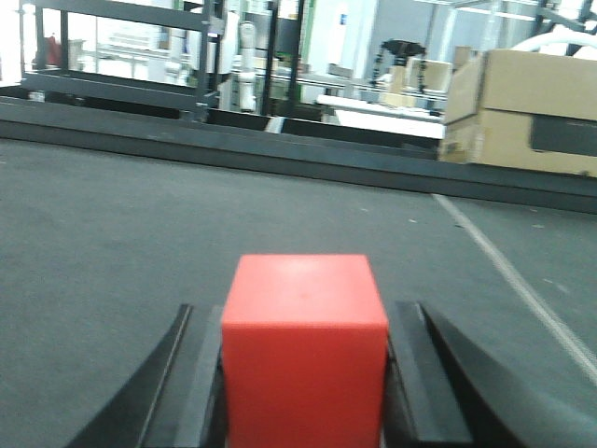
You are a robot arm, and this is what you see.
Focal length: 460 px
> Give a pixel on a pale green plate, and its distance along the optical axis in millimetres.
No pale green plate in view, so I can't say.
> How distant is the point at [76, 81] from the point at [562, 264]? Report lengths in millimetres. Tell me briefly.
About 1559 mm, straight-line.
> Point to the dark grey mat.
[141, 225]
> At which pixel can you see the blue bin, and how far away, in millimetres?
No blue bin in view, so I can't say.
